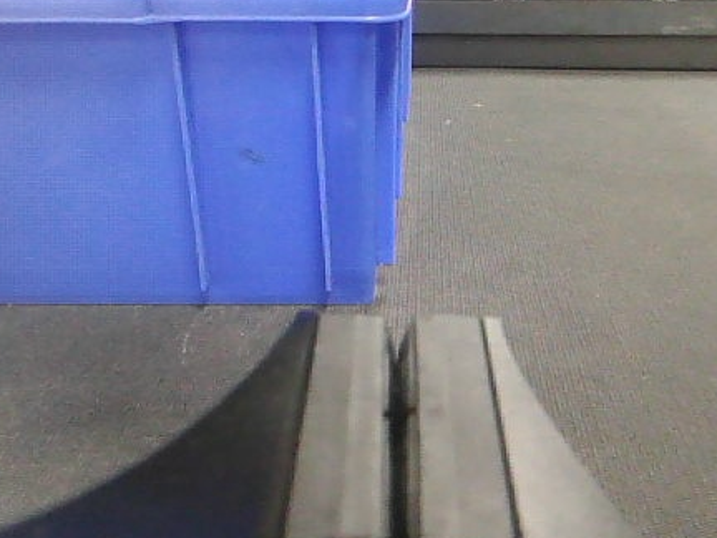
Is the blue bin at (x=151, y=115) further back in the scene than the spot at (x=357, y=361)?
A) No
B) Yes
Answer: B
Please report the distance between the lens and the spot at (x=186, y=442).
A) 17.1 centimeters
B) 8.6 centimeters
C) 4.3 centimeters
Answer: B
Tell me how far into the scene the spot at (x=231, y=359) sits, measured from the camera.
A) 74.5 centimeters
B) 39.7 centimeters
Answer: B
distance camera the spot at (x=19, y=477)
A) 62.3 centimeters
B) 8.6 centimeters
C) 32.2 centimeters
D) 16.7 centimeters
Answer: C
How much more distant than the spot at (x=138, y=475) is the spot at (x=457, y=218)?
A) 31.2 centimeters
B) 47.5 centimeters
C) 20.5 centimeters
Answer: B
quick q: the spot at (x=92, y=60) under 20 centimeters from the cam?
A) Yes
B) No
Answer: B
